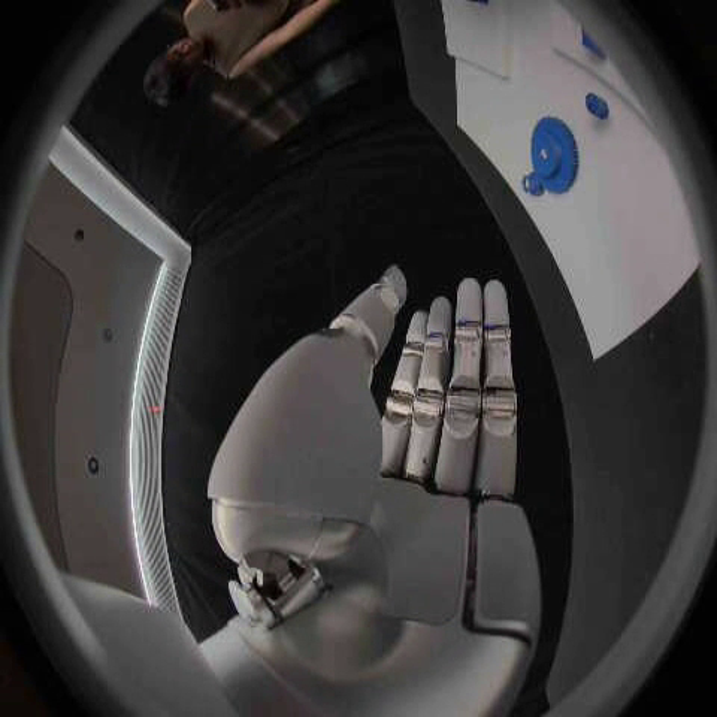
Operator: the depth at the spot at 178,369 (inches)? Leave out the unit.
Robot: 32.6
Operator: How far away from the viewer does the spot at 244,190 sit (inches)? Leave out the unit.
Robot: 37.6
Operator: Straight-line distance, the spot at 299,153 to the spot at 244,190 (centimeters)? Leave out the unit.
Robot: 38.9
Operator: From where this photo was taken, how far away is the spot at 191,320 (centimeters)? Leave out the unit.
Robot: 87.2
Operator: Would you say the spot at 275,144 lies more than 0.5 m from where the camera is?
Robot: yes
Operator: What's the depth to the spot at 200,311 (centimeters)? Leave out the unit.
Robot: 85.3
